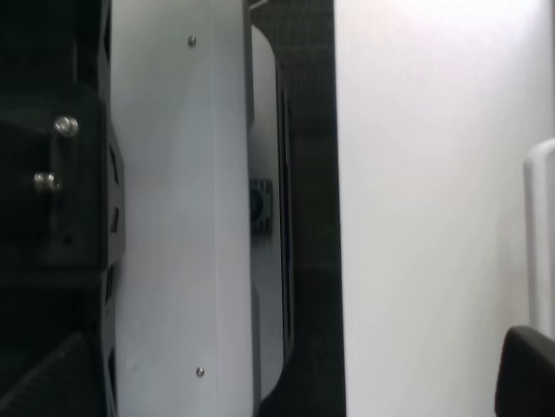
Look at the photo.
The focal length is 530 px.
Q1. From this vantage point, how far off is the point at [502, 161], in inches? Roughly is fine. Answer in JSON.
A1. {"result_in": 10}

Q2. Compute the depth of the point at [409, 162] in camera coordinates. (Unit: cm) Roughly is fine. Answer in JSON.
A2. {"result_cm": 27}

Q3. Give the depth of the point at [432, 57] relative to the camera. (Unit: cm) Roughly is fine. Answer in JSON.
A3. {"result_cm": 27}

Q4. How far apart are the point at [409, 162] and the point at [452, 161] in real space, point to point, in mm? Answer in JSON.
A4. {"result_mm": 21}

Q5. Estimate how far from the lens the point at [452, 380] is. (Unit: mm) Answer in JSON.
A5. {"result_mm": 267}

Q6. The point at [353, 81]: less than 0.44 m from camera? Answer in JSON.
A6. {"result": true}

